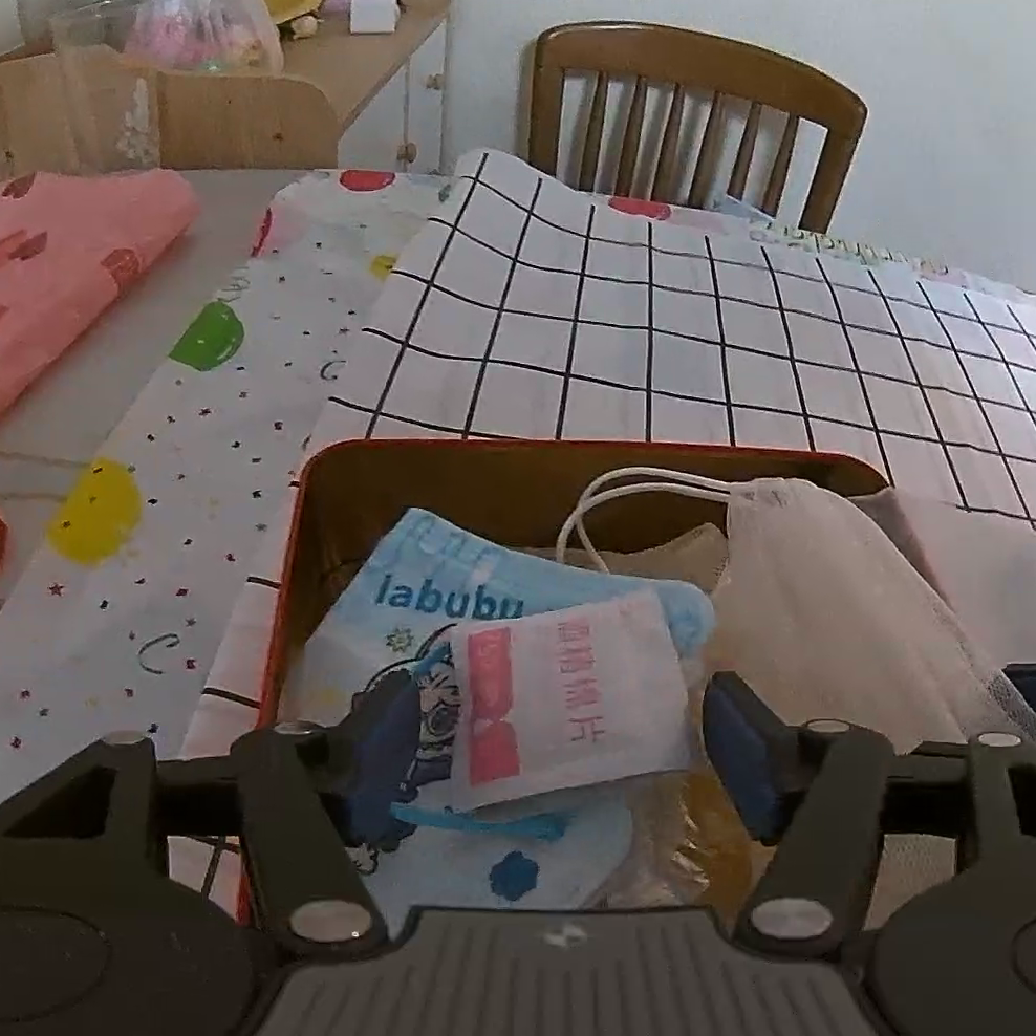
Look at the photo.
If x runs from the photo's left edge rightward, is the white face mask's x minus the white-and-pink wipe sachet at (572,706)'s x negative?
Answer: no
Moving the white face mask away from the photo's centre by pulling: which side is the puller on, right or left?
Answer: right
